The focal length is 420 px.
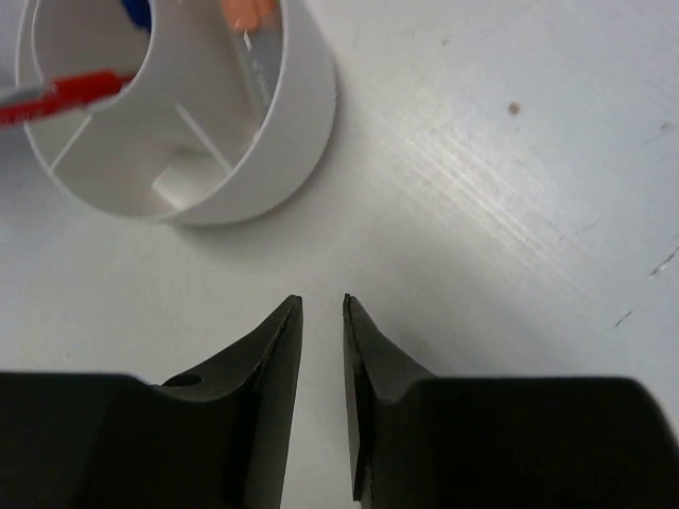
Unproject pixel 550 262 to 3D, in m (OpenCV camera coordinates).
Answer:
(0.115, 0.001, 0.226)

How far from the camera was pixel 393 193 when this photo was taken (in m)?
0.249

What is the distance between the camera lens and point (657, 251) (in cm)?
21.1

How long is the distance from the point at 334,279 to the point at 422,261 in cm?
5.6

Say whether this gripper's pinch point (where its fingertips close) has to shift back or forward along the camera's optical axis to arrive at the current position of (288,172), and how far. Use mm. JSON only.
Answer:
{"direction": "forward", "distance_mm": 72}

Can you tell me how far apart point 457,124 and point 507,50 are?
47 millimetres

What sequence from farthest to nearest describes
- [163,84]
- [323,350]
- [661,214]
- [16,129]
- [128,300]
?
[16,129]
[128,300]
[323,350]
[661,214]
[163,84]

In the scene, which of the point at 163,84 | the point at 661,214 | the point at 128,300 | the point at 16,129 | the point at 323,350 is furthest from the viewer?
the point at 16,129

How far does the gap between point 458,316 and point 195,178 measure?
0.647 feet

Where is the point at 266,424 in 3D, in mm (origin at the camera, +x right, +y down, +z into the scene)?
(-17, 37, 94)

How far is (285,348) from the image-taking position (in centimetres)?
12.3

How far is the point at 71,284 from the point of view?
327 mm

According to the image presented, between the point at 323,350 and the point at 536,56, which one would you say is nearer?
the point at 536,56

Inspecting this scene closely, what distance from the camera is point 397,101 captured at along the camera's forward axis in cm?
24.5

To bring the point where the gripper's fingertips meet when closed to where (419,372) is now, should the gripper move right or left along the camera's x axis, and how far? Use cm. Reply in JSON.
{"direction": "right", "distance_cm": 2.3}

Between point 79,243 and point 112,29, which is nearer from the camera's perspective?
point 112,29

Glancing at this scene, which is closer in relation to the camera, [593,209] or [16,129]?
[593,209]

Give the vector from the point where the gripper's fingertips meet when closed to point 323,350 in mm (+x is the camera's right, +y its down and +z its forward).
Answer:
(-4, 41, 118)

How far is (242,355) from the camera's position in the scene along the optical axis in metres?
0.091

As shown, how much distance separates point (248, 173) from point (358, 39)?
12.3 cm

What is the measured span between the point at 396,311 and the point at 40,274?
0.291 metres

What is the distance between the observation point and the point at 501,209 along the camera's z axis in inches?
9.12

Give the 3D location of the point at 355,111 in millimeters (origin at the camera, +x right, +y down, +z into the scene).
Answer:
(10, -91, 253)

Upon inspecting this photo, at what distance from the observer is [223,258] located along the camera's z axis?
0.285m

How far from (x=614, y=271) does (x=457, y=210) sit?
0.287 feet

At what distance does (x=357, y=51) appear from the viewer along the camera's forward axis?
0.251 meters

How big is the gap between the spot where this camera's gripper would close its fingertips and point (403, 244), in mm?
112
